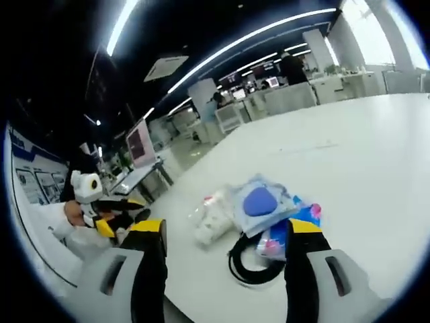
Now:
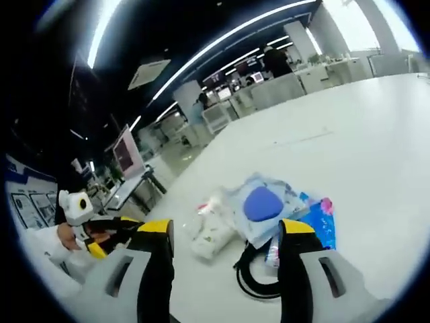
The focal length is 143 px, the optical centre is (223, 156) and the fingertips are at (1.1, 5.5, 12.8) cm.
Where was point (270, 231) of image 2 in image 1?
[262, 225]
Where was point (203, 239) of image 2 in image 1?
[205, 225]
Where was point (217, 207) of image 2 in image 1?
[220, 201]
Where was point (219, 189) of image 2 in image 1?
[224, 185]
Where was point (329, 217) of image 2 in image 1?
[316, 221]
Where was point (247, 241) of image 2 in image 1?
[242, 232]
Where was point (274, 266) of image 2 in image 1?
[262, 255]
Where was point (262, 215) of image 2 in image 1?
[258, 211]
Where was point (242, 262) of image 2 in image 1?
[235, 251]
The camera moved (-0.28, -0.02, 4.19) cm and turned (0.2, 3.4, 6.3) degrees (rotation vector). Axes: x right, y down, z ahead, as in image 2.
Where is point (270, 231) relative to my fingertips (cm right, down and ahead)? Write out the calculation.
Same point in image 1: (262, 225)
Lens distortion: too large to triangulate
Depth ≈ 19.1 cm
Right of the camera ≈ 7.4 cm
Down from the camera ≈ 11.7 cm
Offset = (right, down, depth) − fingertips = (7.4, 11.7, 19.1) − (1.1, 5.5, 12.8) = (6.3, 6.2, 6.3) cm
Would the fingertips close on that exact spot? no
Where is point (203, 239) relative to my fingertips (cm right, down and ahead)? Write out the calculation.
Same point in image 1: (205, 225)
Lens distortion: too large to triangulate
Depth ≈ 23.1 cm
Right of the camera ≈ -3.6 cm
Down from the camera ≈ 15.3 cm
Offset = (right, down, depth) − fingertips = (-3.6, 15.3, 23.1) − (1.1, 5.5, 12.8) = (-4.7, 9.8, 10.3) cm
Would the fingertips close on that exact spot? no
